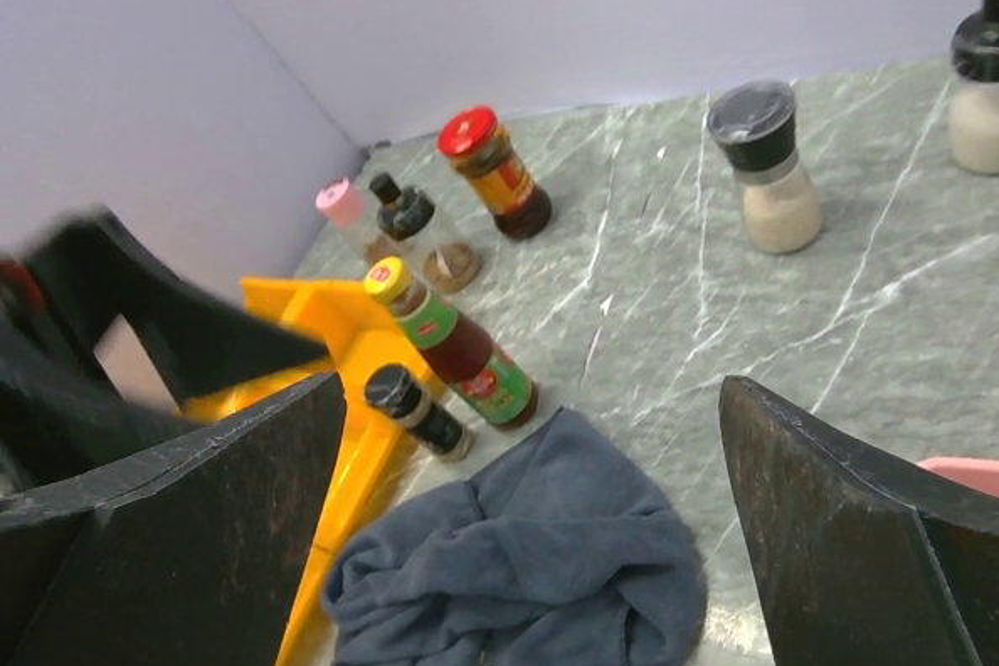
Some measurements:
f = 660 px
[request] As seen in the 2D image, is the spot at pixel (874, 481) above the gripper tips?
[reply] No.
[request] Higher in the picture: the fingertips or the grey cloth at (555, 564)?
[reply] The fingertips.
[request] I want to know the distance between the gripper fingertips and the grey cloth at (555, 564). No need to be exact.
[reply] 0.34 m.
